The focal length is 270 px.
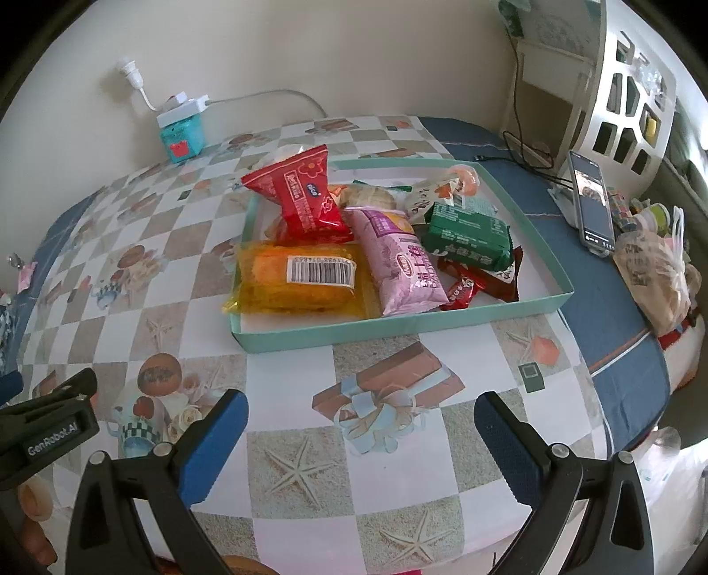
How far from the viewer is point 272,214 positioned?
284 millimetres

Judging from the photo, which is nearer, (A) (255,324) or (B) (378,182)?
(A) (255,324)

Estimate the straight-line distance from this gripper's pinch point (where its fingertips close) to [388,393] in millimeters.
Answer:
58

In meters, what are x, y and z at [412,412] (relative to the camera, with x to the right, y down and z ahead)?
(0.036, 0.067, 0.172)

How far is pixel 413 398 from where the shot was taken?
0.583ft

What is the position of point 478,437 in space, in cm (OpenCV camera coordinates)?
(8.1, 8.6, 15.9)

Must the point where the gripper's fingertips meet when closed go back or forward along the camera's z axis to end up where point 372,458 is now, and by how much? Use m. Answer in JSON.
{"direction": "forward", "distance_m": 0.025}

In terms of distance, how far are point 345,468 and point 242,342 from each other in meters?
0.11

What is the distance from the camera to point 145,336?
20.2 cm

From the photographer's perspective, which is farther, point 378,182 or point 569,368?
point 378,182

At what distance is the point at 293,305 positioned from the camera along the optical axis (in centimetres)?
18.8

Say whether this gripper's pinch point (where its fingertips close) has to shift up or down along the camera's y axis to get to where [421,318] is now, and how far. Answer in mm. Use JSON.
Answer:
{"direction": "up", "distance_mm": 32}

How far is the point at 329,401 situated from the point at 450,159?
40.4 centimetres

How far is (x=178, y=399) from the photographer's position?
17.4cm

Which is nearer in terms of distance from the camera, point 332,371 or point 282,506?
point 282,506

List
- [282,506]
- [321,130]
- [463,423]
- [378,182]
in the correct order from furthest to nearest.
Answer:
[321,130] → [378,182] → [463,423] → [282,506]

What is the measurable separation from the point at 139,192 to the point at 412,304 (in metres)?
0.55

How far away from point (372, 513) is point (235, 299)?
16.9 centimetres

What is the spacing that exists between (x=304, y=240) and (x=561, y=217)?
1.231 feet

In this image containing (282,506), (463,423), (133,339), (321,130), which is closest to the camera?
(282,506)

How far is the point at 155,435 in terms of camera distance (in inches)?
6.05

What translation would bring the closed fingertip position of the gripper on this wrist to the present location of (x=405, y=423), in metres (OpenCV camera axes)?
(0.029, 0.038, 0.038)

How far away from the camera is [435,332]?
0.21 m

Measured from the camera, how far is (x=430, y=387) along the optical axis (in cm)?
18.2

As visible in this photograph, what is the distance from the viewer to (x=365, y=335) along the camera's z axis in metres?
0.20

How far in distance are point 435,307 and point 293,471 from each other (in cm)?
16.0

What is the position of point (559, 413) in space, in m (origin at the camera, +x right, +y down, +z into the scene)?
(0.162, 0.082, 0.164)
